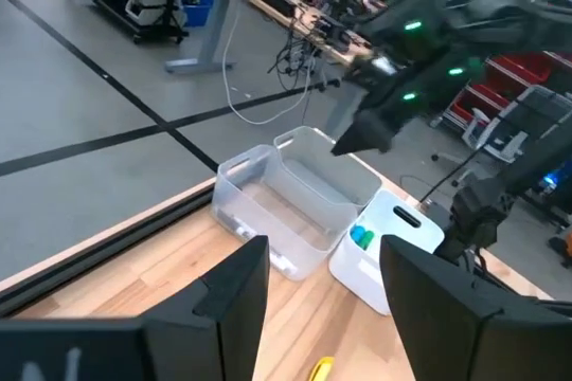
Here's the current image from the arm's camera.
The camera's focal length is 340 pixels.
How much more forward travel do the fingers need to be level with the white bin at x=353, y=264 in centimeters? 33.1
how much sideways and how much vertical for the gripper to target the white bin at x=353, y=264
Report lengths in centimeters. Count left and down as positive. (-7.0, +20.7)
